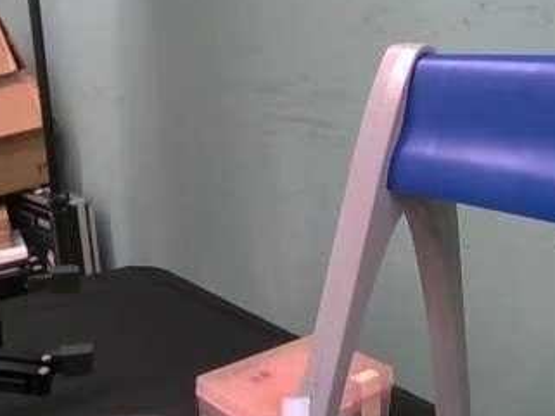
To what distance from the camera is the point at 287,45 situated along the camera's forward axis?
102.5 centimetres

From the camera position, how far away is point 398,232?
2.951 ft

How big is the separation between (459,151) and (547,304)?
0.49 metres

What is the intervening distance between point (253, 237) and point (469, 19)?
0.56 meters

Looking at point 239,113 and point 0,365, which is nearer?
point 0,365

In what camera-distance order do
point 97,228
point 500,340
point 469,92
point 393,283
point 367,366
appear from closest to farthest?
point 469,92
point 367,366
point 500,340
point 393,283
point 97,228

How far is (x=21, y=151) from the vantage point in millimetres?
1803

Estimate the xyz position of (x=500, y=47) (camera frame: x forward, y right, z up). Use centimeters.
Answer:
(74.0, 23.6, 17.0)

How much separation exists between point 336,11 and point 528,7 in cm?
29.0

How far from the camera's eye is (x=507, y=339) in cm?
79.3

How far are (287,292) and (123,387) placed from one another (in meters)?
0.59

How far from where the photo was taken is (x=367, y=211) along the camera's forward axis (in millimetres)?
341

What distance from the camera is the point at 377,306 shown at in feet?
3.15

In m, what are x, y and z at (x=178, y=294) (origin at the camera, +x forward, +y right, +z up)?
(0.772, -0.113, -0.099)

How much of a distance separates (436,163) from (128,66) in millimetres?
1240

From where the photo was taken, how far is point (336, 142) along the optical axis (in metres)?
0.97

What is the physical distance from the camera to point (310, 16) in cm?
97.2

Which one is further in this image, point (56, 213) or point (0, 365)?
point (56, 213)

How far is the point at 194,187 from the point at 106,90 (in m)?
0.42

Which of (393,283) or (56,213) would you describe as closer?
(393,283)

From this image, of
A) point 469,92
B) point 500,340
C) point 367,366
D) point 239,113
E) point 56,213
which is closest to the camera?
point 469,92

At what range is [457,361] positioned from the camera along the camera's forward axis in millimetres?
416

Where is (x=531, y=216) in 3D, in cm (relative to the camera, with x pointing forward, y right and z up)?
(29.0, 10.7, -0.4)
